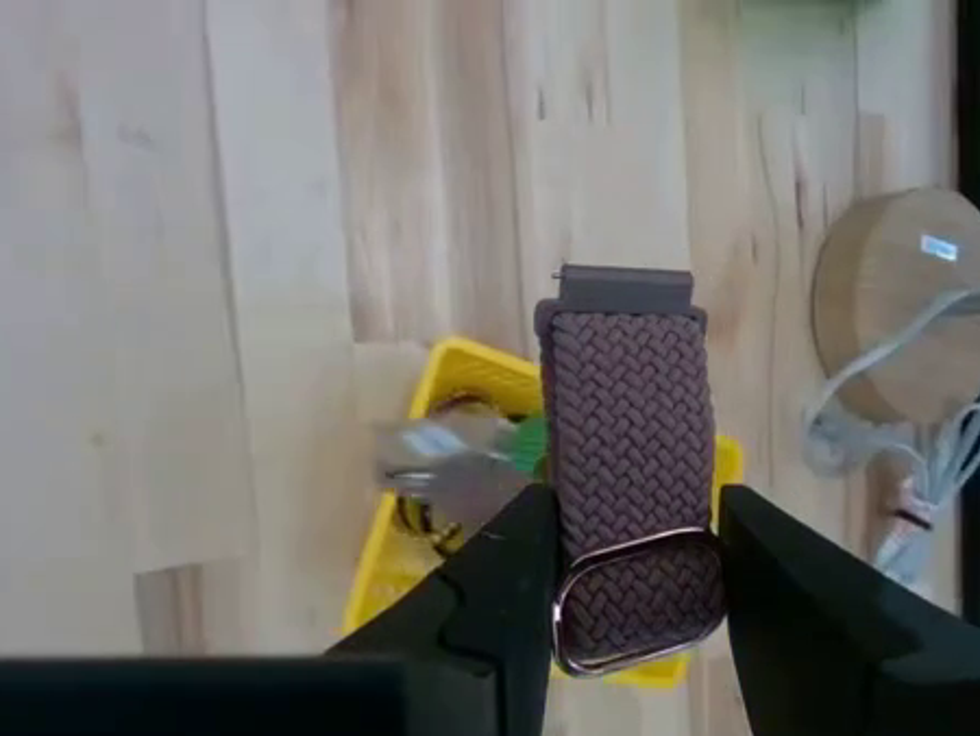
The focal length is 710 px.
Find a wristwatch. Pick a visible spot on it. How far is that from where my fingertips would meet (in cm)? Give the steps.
Where the fingertips would meet: pixel (639, 515), depth: about 10.9 cm
Wristwatch: pixel (628, 410), depth: about 9.8 cm
Ahead = object depth - fingertip depth = 9.8 - 10.9 = -1.1 cm
Right of the fingertips: about -0.3 cm
Down from the fingertips: about -1.6 cm
Straight-line distance = sqrt(ahead^2 + right^2 + down^2) = sqrt((-1.1)^2 + (-0.3)^2 + (-1.6)^2) = 2.0 cm
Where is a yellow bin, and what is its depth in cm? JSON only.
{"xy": [469, 369], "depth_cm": 26.9}
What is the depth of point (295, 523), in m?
0.289
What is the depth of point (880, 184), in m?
0.437
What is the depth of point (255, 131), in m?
0.274
